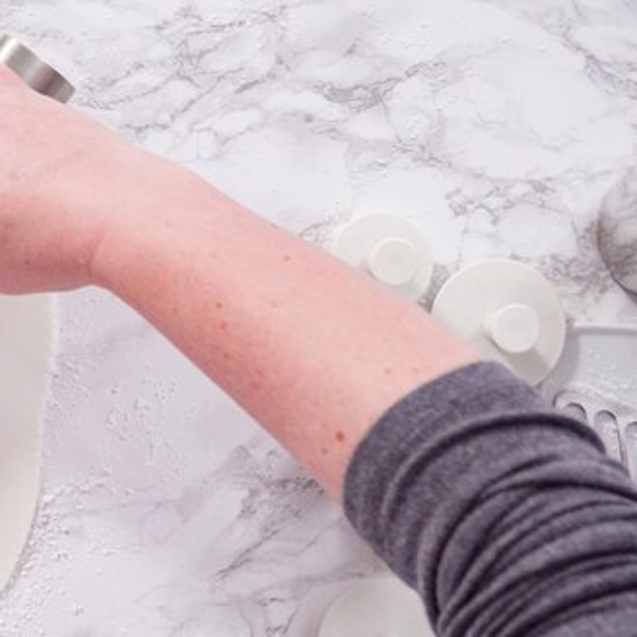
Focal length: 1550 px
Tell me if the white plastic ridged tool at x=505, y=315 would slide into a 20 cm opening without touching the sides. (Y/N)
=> Y
